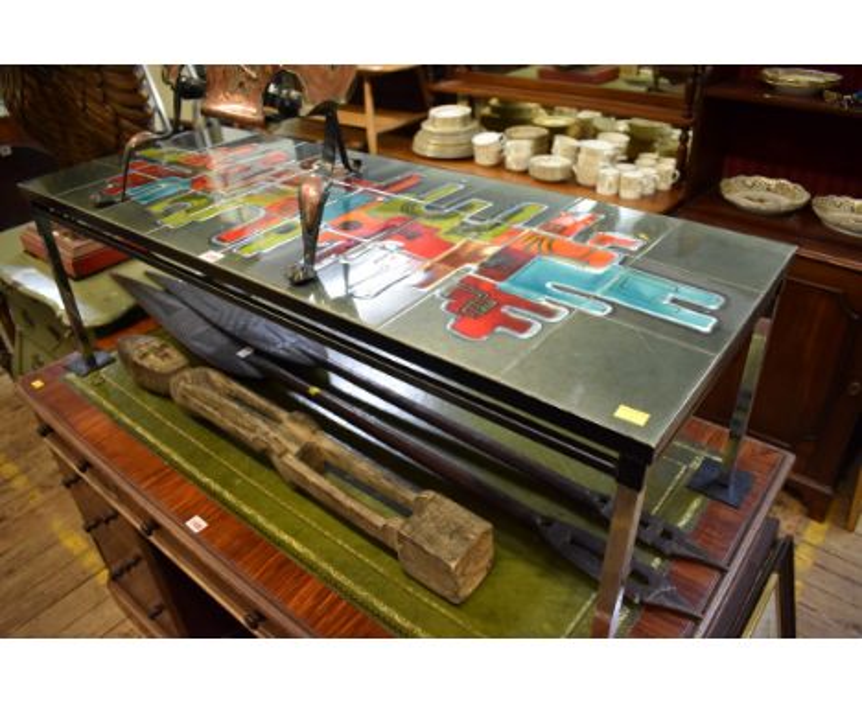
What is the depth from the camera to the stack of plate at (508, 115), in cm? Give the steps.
Edge pixels: (477, 112), (533, 120)
Real span across the view ≈ 21.9 cm
Span in the image = √((533 − 477)² + (120 − 112)²) = 57 px
Focal length ≈ 680 px
Depth = focal length × real span / span in the image = 680 × 21.9 / 57 = 261.3 cm
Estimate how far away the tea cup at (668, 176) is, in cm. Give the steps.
Edge pixels: (666, 157), (666, 190)
Real span across the view ≈ 10.2 cm
Span in the image = 190 − 157 = 33 px
Depth = focal length × real span / span in the image = 680 × 10.2 / 33 = 210.2 cm
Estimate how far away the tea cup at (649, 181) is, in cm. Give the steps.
Edge pixels: (648, 167), (650, 195)
Real span across the view ≈ 8.8 cm
Span in the image = √((650 − 648)² + (195 − 167)²) = 28 px
Depth = focal length × real span / span in the image = 680 × 8.8 / 28 = 213.7 cm
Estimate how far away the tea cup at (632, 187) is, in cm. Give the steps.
Edge pixels: (630, 169), (630, 200)
Real span across the view ≈ 9.4 cm
Span in the image = 200 − 169 = 31 px
Depth = focal length × real span / span in the image = 680 × 9.4 / 31 = 206.2 cm
